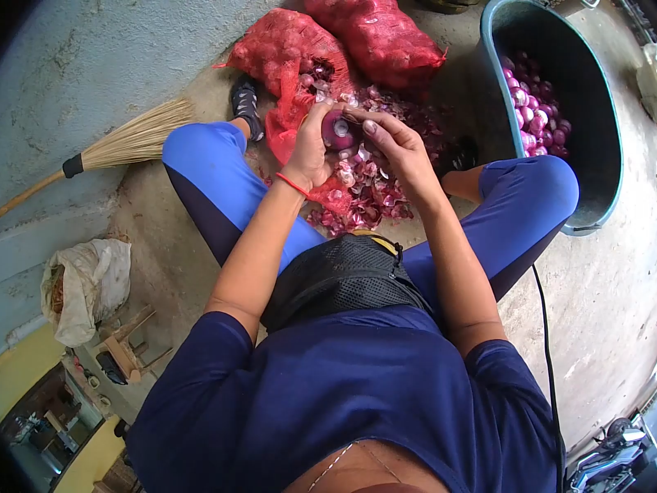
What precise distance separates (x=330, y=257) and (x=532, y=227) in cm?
30.1

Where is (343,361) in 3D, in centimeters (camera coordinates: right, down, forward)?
(1.2, 10.3, 21.0)

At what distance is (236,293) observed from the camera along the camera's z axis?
32.3 centimetres

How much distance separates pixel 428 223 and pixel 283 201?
0.19m

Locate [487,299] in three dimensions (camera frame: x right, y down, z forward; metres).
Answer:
(0.221, 0.075, 0.296)

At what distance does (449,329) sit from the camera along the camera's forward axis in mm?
327

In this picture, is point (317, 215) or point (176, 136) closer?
point (176, 136)

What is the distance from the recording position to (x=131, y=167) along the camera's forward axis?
81.6cm

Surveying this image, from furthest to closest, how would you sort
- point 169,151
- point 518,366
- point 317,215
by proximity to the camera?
point 317,215 > point 169,151 > point 518,366

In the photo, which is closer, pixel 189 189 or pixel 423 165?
pixel 423 165

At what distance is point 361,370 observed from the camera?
20.3 centimetres

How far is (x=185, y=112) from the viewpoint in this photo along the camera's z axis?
28.67 inches

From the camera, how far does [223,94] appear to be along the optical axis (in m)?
0.73

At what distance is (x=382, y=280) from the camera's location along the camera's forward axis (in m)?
0.31

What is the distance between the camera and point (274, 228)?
12.62 inches

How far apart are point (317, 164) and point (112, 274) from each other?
44.60 inches

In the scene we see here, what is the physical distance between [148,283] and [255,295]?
96.7cm

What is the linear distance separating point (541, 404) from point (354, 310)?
244 mm

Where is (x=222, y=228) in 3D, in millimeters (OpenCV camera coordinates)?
(-153, -26, 341)

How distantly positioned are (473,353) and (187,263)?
1001 millimetres

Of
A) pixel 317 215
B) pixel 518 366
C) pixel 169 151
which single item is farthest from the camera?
pixel 317 215

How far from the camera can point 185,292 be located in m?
0.95

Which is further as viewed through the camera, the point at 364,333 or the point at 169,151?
the point at 169,151
